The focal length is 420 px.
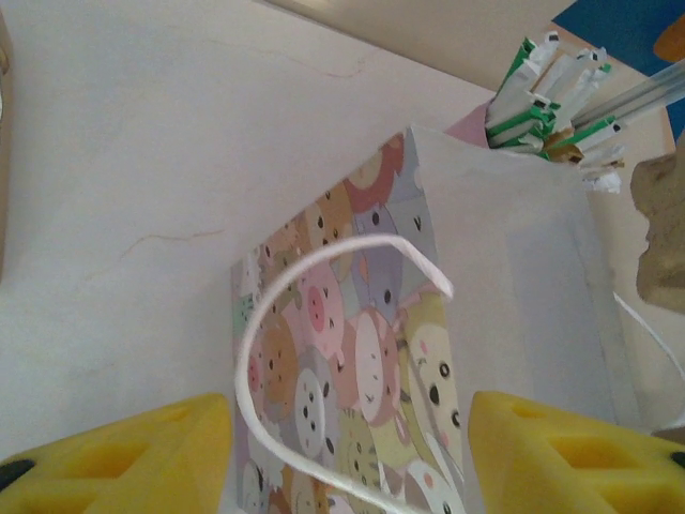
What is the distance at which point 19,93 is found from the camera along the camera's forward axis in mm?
341

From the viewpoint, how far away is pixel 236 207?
410 millimetres

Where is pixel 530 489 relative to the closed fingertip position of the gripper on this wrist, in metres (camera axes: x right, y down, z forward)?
(0.027, 0.001, -0.029)

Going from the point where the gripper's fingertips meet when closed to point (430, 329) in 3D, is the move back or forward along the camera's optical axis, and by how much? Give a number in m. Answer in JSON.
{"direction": "forward", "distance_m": 0.065}

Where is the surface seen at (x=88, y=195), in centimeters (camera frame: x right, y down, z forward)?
(-21.3, -5.1, 34.8)

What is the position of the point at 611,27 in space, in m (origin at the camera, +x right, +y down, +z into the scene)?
(0.364, -0.310, 0.565)

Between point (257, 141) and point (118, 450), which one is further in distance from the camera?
point (257, 141)

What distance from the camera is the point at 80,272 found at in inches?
13.10

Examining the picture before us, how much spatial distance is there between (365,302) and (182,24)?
0.387 m

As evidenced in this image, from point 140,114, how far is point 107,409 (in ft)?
0.844

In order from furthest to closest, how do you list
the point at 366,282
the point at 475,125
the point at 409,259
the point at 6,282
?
1. the point at 475,125
2. the point at 6,282
3. the point at 366,282
4. the point at 409,259

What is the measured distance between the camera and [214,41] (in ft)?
1.447

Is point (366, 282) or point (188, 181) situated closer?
point (366, 282)

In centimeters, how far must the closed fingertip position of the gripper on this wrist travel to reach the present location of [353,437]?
12.1

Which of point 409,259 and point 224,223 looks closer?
point 409,259

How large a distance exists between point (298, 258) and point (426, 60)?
1.526ft

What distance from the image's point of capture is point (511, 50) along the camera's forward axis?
1.971ft

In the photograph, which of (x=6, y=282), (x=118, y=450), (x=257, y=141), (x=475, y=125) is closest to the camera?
(x=118, y=450)

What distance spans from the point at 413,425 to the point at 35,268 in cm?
31.0

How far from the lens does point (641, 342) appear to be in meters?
0.680

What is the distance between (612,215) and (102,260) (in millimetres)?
789

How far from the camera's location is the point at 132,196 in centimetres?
36.5

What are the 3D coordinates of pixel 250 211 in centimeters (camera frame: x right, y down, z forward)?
(-9.1, -4.4, 41.7)

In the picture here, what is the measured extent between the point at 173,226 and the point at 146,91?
0.133 metres

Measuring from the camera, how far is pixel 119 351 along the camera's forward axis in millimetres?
333

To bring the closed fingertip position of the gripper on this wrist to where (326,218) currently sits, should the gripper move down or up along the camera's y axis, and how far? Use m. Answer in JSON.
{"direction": "up", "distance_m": 0.056}

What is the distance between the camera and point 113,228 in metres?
0.352
